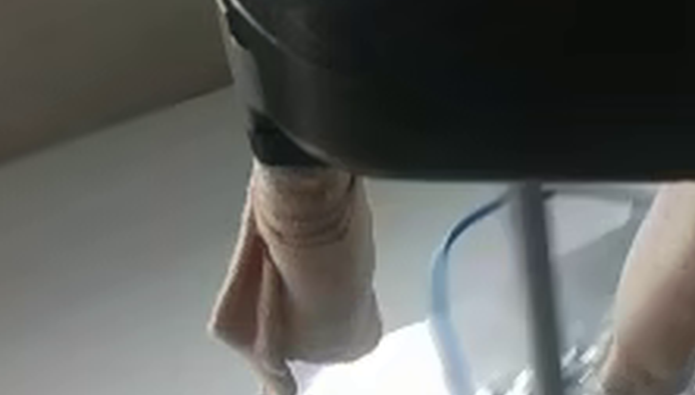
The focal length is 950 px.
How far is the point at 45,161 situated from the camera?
236.3cm

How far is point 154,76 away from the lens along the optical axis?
8.105 ft

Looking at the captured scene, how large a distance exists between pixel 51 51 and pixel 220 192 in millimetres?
578

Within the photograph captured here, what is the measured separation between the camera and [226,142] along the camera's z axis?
2.303 m

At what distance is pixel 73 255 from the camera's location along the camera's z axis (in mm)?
1959

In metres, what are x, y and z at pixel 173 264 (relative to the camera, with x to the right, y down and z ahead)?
(-0.332, 0.131, 1.869)

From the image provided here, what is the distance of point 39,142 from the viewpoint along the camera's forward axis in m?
2.405

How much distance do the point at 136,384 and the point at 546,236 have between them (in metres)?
1.419

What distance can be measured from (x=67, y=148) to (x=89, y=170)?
16.9 cm

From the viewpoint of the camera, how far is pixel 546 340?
0.262 m

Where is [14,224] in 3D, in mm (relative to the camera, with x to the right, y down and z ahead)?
(-702, 60, 2114)

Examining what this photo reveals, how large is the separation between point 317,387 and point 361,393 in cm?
1.9

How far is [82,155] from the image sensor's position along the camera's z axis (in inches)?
93.11

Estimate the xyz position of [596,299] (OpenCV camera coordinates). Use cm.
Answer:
(10.3, 4.2, 38.5)

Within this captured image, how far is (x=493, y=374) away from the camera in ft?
1.171

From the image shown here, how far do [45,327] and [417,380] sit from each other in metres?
1.505

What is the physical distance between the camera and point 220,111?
245.8cm

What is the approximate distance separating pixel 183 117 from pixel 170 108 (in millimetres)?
85
